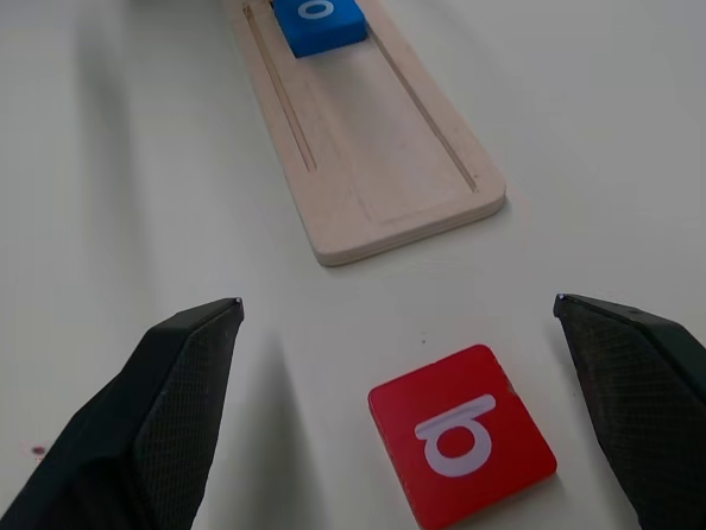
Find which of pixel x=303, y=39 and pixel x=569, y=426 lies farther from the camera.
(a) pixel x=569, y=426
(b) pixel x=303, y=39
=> b
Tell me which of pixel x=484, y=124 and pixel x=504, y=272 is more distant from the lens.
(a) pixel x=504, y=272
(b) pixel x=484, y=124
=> b
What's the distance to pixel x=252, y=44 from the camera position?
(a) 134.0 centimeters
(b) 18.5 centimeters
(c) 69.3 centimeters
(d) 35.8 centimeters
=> b
